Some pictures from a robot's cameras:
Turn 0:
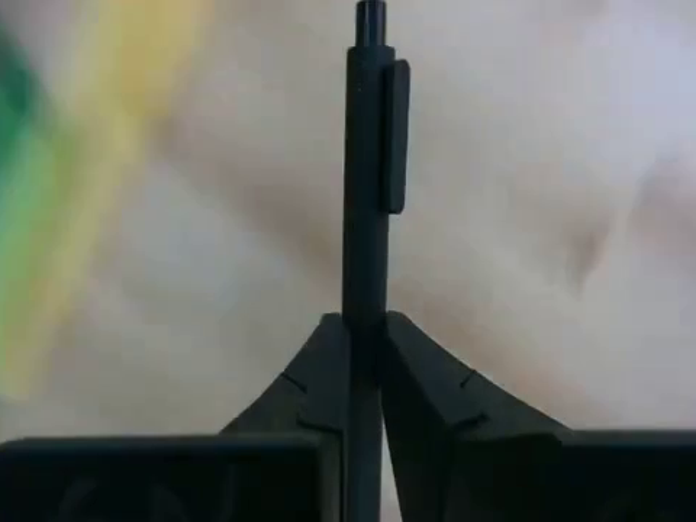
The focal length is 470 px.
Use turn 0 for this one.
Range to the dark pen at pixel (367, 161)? About 9.3 cm.
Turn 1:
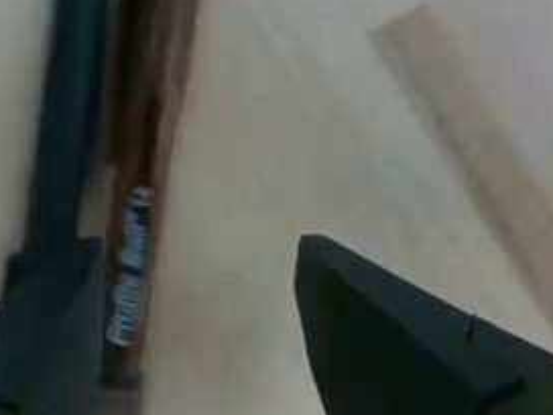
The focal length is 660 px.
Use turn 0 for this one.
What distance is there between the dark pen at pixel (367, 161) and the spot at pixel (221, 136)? About 7.3 cm.
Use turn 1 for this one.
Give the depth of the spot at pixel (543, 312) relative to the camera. About 12.6 cm.
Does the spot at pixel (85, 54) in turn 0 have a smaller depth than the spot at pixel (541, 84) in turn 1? No.
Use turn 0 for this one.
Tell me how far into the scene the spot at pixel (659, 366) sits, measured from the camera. About 15.9 cm.
